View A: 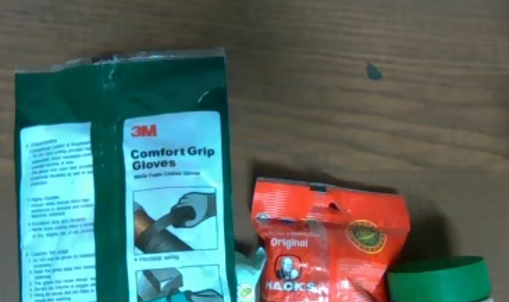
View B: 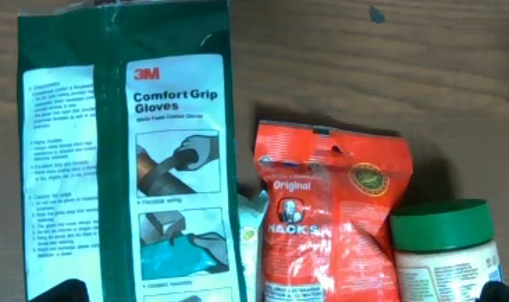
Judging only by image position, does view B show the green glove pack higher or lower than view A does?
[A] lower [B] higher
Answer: B
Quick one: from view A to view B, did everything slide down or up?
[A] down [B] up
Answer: B
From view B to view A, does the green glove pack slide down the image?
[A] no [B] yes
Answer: B
